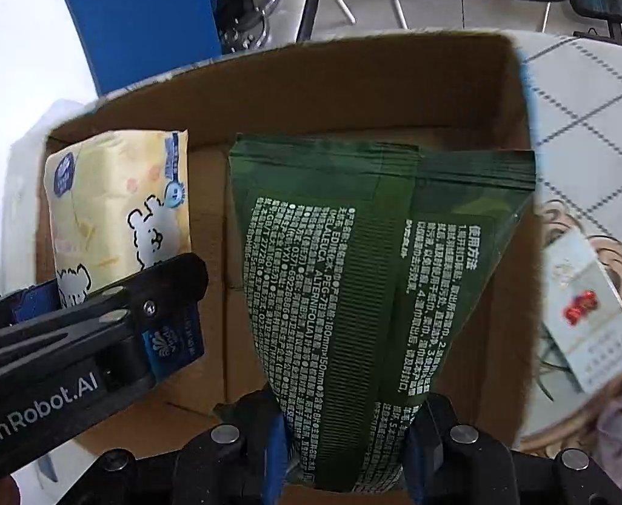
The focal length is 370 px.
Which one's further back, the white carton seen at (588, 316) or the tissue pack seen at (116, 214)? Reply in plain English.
Given the white carton seen at (588, 316) and the tissue pack seen at (116, 214), the farther one from the lens is the white carton.
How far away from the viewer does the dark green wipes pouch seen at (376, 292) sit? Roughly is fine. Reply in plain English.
The range from the camera to the dark green wipes pouch seen at (376, 292) is 0.08 m.
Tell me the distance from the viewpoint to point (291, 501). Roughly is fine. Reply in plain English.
In camera coordinates, point (291, 501) has a depth of 0.19 m.
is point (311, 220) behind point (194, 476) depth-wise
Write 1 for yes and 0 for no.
1
